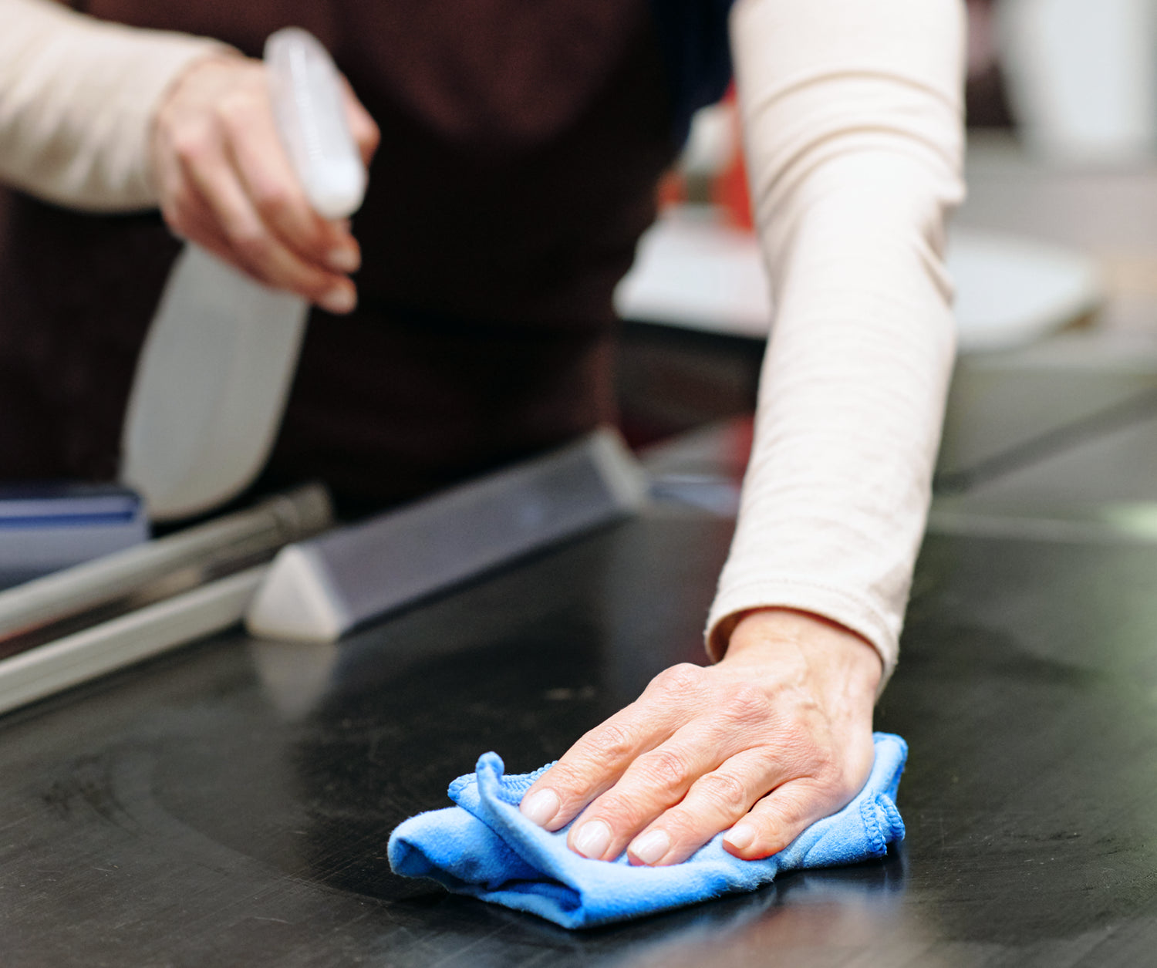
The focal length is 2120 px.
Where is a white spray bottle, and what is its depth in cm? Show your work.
Position in the image: (235, 319)
Edges: (162, 517), (328, 55)
Size in pixels = sqrt((328 - 162)**2 + (517 - 55)**2) = 491 px
Actual size ~ 27.9 cm
Depth = focal length * actual size / size in pixels = 2120 * 27.9 / 491 = 120.5 cm
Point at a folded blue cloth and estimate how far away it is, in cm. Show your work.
Position in the image: (618, 886)
Edges: (392, 861), (902, 834)
Size in pixels = sqrt((902 - 392)**2 + (861 - 834)**2) = 511 px
Actual size ~ 20.0 cm
Depth = focal length * actual size / size in pixels = 2120 * 20.0 / 511 = 83.0 cm
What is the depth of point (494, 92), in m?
1.179
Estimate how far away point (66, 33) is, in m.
1.138
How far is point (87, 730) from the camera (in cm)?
99.9
